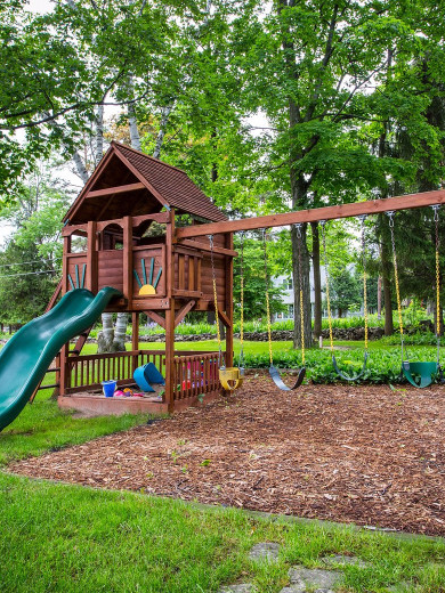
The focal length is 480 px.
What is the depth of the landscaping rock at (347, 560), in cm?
277.0
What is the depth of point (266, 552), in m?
2.90
